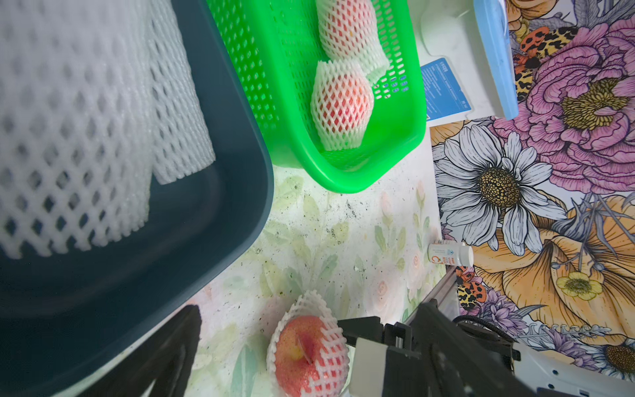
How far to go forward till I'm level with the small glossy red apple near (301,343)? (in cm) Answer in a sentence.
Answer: For the fingertips to be even with the small glossy red apple near (301,343), the arm must advance 4.8 cm.
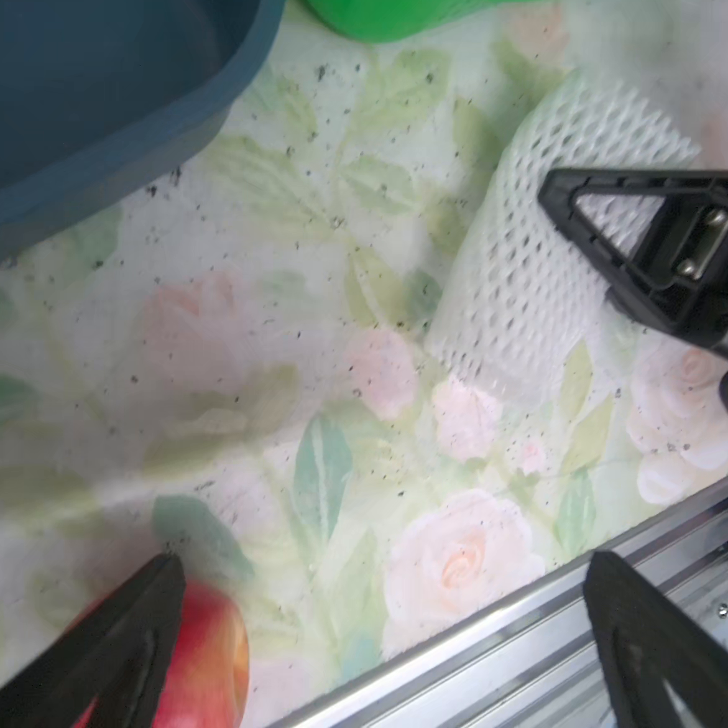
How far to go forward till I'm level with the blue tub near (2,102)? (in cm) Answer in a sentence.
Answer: For the fingertips to be even with the blue tub near (2,102), the arm must advance 9.1 cm.
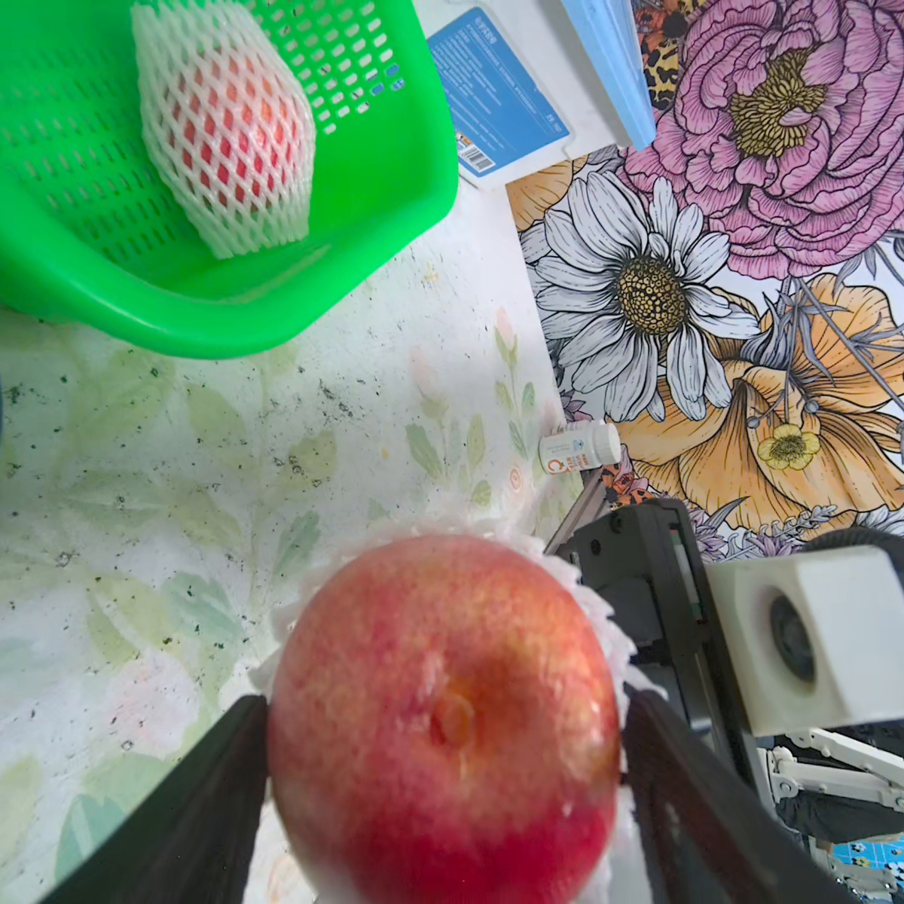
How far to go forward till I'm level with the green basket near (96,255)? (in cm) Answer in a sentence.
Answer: For the fingertips to be even with the green basket near (96,255), the arm must advance 6.3 cm.
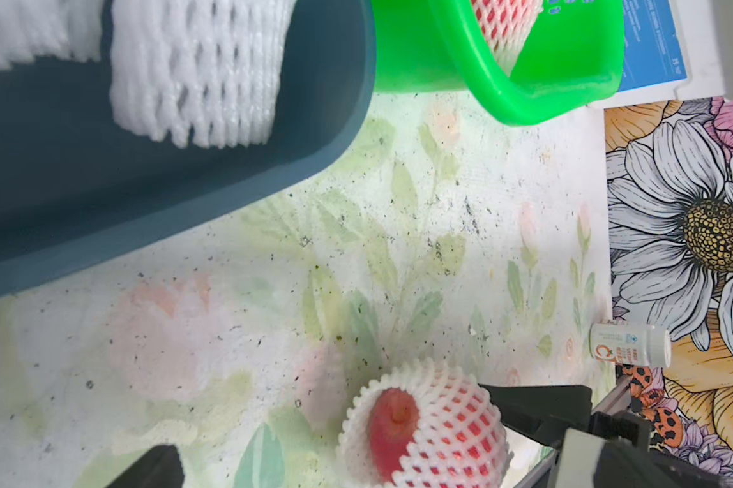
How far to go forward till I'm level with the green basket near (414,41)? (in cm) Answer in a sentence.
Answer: For the fingertips to be even with the green basket near (414,41), the arm must advance 12.7 cm.
